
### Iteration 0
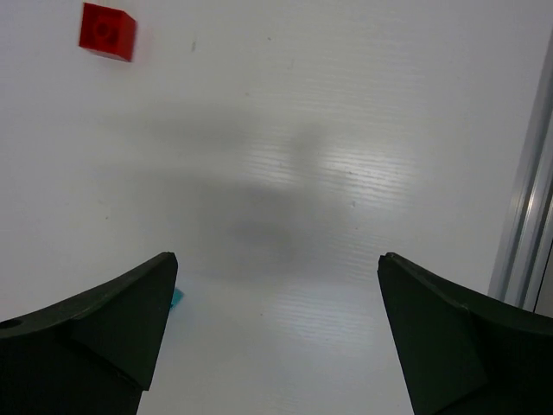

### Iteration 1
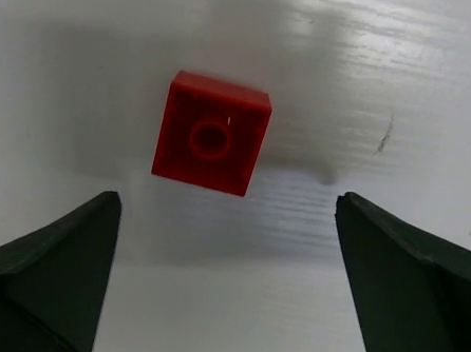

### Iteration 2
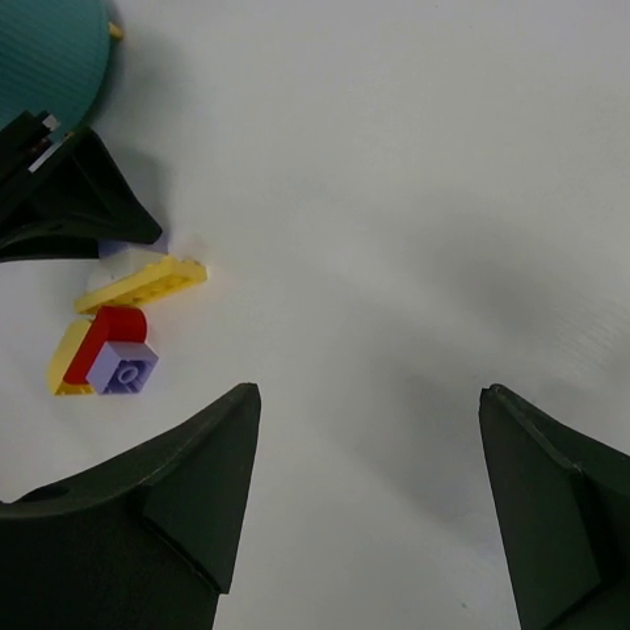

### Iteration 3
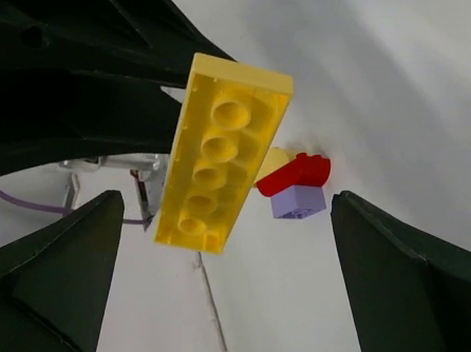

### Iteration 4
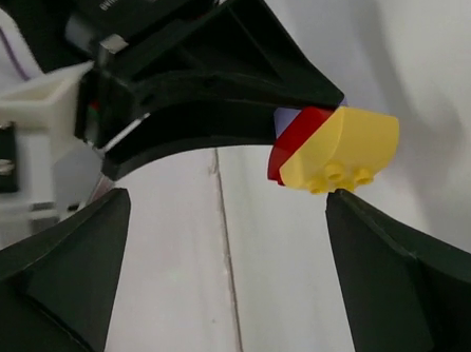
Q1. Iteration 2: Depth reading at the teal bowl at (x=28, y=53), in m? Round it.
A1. 0.34 m or so.

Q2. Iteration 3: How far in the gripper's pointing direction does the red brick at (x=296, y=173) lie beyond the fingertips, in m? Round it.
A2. 0.11 m.

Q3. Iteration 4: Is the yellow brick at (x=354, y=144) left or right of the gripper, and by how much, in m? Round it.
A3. Close to 0.06 m right.

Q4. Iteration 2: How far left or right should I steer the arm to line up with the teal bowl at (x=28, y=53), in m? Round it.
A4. That's 0.23 m left.

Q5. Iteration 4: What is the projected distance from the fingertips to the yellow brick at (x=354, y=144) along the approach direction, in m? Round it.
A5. About 0.04 m, forward only.

